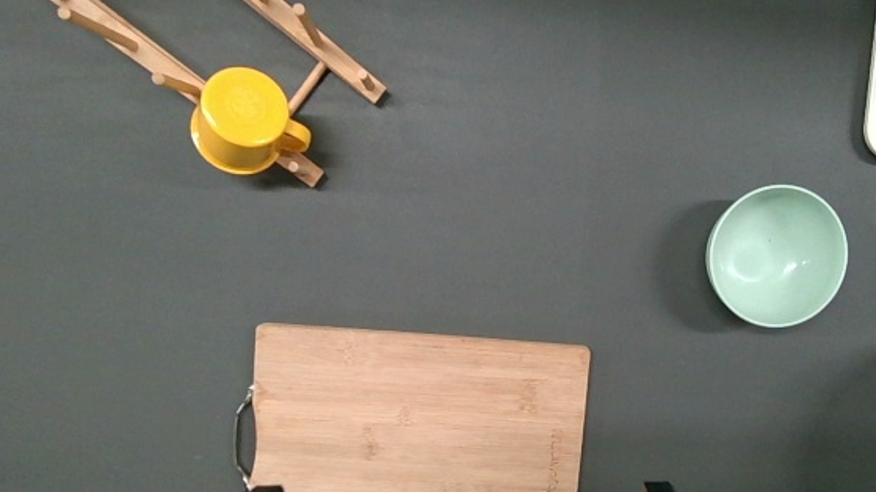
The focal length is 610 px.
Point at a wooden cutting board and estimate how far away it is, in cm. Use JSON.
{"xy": [417, 450], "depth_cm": 61.4}
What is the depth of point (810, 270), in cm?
60.2
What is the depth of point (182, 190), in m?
0.593
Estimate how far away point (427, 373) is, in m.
0.607
